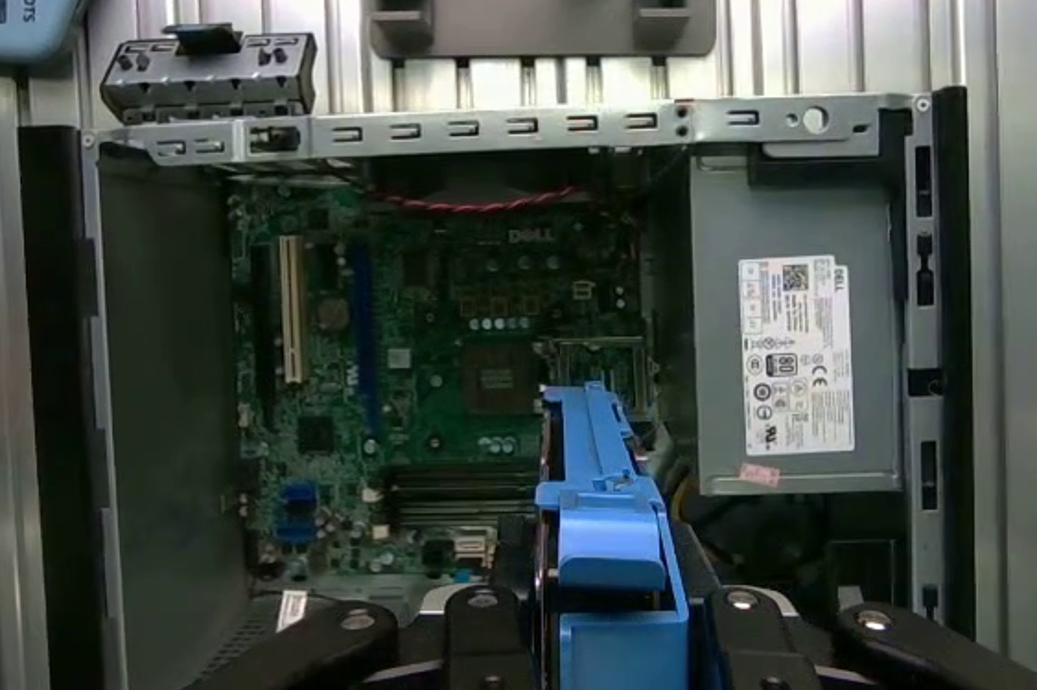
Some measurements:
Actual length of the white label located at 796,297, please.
7.6 cm
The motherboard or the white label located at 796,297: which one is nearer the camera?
the white label
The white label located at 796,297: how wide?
4.2 cm
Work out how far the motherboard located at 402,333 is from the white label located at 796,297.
23.9 cm
